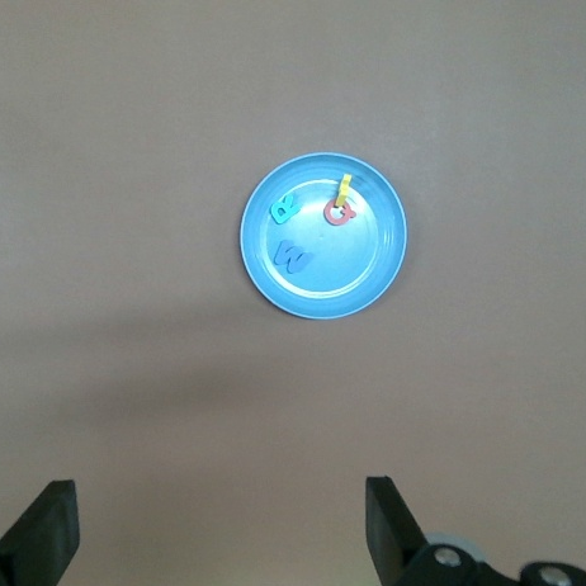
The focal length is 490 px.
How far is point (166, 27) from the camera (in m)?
0.578
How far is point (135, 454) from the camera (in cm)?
66.1
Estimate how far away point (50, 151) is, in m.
0.605
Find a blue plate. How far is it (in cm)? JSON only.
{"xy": [321, 259], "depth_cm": 60.6}
